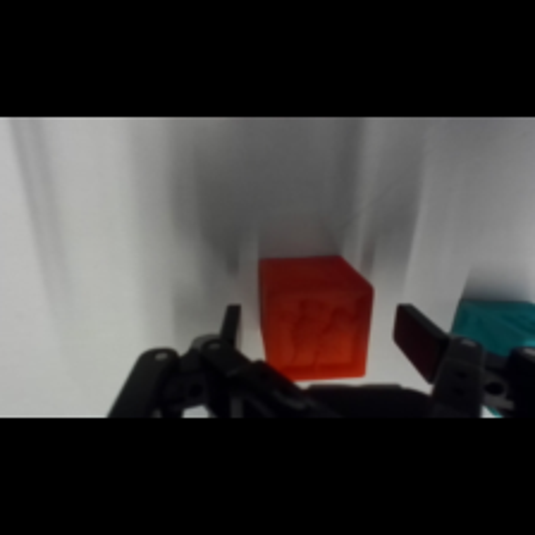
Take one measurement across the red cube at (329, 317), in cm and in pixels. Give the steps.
Real span ≈ 5.5 cm
Edges: (261, 321), (368, 315)
Span in the image = √((368 - 261)² + (321 - 315)²) = 107 px
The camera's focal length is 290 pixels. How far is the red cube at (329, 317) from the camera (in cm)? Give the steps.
Distance from the camera = focal length · real span / span in the image = 290 · 5.5 / 107 = 14.9 cm
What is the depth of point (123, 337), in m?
0.197
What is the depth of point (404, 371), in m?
0.220
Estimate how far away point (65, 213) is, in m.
0.170
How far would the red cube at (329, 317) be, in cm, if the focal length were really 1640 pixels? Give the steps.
Distance from the camera = focal length · real span / span in the image = 1640 · 5.5 / 107 = 84.3 cm
